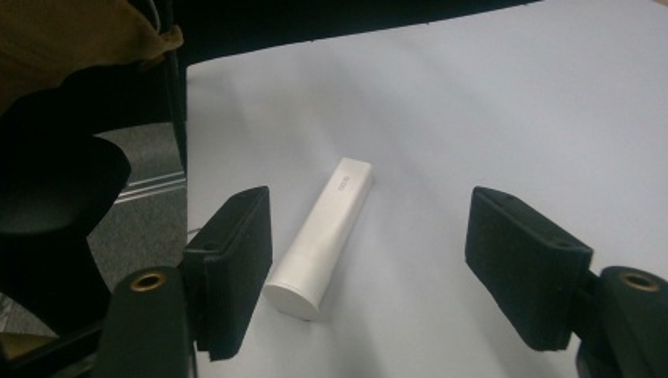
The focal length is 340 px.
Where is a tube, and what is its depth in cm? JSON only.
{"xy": [320, 238], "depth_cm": 16.1}
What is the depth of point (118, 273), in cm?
93.6
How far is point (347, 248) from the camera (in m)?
0.182
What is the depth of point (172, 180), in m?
1.153
